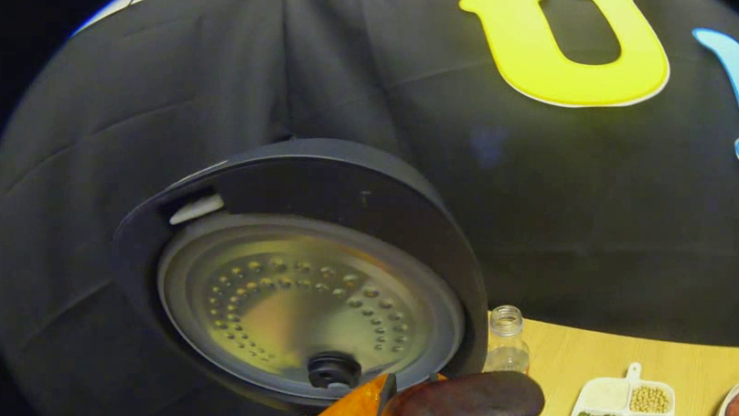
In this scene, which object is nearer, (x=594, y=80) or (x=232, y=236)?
(x=232, y=236)

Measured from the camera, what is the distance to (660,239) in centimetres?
27.0

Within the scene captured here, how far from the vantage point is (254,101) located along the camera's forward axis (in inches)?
25.83

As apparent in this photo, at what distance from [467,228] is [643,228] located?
309mm

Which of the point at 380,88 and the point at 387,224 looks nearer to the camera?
the point at 387,224

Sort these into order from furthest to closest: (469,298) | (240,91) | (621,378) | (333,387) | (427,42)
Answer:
(240,91), (427,42), (621,378), (333,387), (469,298)

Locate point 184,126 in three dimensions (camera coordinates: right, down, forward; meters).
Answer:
(-0.469, -0.252, 0.598)

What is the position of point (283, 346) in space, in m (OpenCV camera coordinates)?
(-0.060, 0.099, 0.166)

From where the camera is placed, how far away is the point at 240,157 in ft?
0.323

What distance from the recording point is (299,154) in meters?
0.090

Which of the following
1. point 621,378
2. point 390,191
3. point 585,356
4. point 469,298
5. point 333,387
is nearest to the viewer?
point 390,191

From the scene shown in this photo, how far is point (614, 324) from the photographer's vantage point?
33.8cm

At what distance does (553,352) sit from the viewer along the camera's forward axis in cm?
35.1

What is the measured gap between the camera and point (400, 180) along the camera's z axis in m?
0.092

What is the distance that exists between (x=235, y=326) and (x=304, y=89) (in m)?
0.623

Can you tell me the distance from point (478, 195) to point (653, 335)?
1.486ft

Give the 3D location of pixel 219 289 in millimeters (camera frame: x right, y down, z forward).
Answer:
(-85, 47, 142)

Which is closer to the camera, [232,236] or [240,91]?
[232,236]

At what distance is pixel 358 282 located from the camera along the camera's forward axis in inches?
5.27

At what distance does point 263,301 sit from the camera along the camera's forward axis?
0.146 meters

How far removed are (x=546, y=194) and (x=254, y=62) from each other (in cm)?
78.3

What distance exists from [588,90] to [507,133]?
155 millimetres

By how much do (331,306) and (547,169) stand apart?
390 mm
